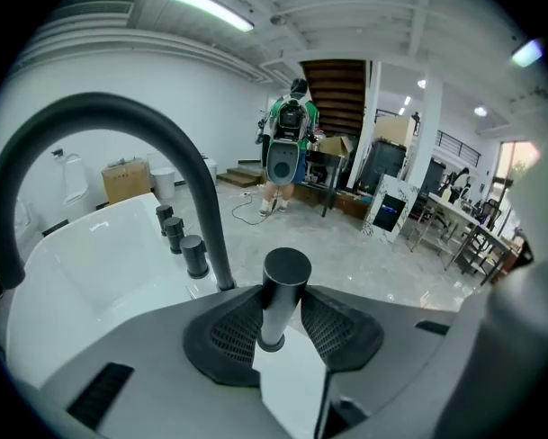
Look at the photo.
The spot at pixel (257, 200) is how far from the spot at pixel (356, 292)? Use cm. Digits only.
178.6
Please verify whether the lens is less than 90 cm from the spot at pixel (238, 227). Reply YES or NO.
NO
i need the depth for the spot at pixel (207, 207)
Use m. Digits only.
0.117
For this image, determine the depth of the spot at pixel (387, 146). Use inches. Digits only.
61.2
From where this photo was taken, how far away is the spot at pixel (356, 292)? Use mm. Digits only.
848
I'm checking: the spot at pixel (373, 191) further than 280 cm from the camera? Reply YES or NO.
NO
